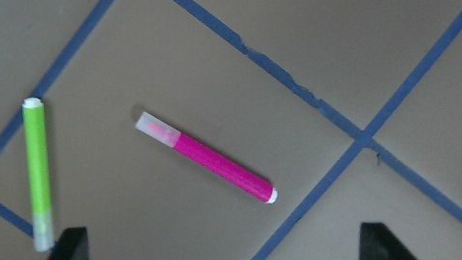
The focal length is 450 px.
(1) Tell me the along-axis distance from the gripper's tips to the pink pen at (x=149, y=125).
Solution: 8.2 inches
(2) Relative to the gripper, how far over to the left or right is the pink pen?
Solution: 1.8 inches to the left
